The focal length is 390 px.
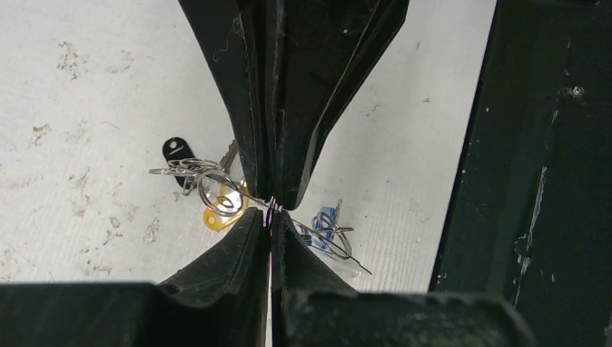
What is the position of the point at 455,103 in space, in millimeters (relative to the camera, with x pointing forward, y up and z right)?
(340, 60, 126)

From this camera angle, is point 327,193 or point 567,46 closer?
point 327,193

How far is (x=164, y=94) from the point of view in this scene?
333 mm

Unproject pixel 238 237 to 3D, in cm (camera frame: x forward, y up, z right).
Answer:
(10.9, -1.8, -1.9)

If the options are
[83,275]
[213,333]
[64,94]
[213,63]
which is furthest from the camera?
[64,94]

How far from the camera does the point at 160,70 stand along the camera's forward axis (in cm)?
33.7

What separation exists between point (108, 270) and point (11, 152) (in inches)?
5.34

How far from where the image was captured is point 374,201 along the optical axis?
325 millimetres

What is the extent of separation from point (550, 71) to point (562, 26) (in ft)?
0.14

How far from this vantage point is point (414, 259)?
319mm

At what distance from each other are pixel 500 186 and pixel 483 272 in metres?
0.07

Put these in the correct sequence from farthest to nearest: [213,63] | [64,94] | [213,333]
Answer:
1. [64,94]
2. [213,63]
3. [213,333]

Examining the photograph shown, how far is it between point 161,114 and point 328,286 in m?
0.29

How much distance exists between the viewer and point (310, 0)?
0.08 m

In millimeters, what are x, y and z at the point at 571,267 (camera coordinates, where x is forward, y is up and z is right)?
(319, -74, 209)

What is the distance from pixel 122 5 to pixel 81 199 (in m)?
0.18

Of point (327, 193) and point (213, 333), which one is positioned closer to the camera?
point (213, 333)

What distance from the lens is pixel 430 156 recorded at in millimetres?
332

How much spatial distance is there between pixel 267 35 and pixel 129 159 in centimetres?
27.4

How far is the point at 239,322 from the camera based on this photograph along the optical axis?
0.07 metres

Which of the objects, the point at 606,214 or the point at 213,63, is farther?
the point at 606,214

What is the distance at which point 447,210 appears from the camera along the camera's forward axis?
1.070 feet

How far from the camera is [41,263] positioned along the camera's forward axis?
0.31 meters
